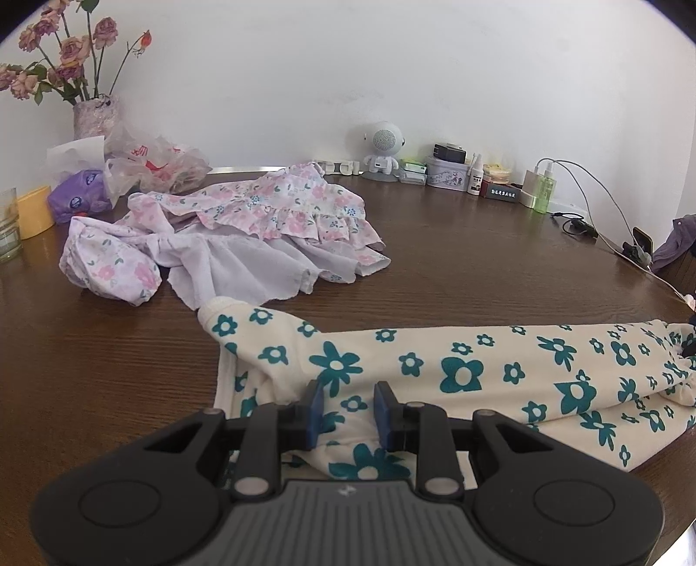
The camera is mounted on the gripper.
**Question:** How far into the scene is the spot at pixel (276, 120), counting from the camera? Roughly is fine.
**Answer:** 62cm

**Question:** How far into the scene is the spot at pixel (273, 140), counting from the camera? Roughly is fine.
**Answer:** 65cm

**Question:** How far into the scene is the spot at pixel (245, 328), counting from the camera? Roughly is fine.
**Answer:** 16cm

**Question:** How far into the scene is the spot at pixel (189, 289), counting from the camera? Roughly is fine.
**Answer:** 24cm

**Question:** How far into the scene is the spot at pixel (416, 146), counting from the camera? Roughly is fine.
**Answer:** 68cm

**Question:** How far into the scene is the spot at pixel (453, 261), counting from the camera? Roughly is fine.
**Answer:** 35cm

